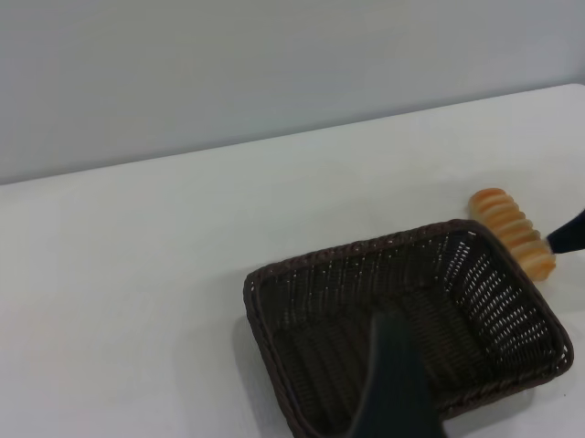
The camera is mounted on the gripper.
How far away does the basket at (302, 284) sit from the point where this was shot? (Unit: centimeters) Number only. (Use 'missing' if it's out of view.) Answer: 60.4
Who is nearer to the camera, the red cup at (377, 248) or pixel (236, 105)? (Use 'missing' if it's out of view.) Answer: missing
